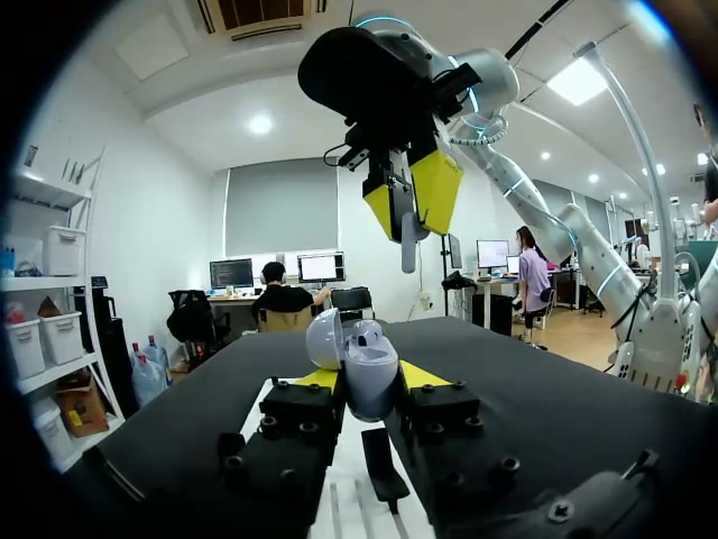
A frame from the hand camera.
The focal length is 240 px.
1. Is the earbud case at pixel column 371, row 381 nearer the camera than the small earbud at pixel column 408, row 243 is? Reply YES or NO.
YES
2. Is pixel column 254, row 117 nearer the camera than pixel column 220, row 101 is? Reply YES or NO.
NO
3. Is pixel column 394, row 158 nearer the camera than pixel column 233, row 256 is? Reply YES or NO.
YES
4. Is pixel column 250, row 96 nearer the camera than pixel column 266, row 212 is? Reply YES or NO.
YES
5. What's the straight distance from the earbud case at pixel column 371, row 381 over to pixel column 250, row 96? A rough figure will do.
Going straight from the earbud case at pixel column 371, row 381 to pixel column 250, row 96 covers 2.2 metres.
6. In this photo, does pixel column 555, row 316 lie less than 5 metres from the point the shot was taken from? Reply YES or NO.
YES
